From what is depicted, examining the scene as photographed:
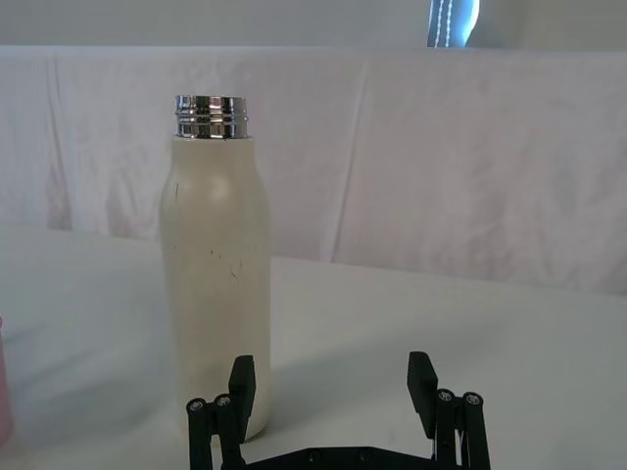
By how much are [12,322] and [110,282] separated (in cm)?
11.5

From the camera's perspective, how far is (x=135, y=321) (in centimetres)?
41.1

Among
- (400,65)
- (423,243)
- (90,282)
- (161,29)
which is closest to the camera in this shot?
(90,282)

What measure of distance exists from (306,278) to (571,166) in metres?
0.40

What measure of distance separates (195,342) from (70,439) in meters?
0.13

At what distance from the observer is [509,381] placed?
336 millimetres

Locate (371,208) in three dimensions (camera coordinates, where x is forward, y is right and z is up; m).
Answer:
(0.600, 0.085, 0.051)

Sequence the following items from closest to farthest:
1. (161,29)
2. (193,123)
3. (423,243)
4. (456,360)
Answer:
(193,123) → (456,360) → (423,243) → (161,29)

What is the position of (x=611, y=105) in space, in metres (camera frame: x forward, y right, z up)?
(0.501, 0.386, 0.178)

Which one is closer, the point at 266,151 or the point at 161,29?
the point at 266,151

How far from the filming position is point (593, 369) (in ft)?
1.17

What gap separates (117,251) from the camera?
24.03 inches

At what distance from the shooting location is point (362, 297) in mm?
483

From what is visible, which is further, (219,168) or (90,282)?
(90,282)

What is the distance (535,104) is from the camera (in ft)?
1.69

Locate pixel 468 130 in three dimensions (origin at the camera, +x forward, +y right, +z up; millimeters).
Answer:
(540, 214, 156)

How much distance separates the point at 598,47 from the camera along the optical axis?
678mm

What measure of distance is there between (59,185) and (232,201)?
2.217 ft

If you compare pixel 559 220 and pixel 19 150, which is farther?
pixel 19 150

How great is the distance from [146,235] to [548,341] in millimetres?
647

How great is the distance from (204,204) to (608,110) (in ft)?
1.82

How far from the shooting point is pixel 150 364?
1.117ft

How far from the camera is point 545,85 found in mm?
507
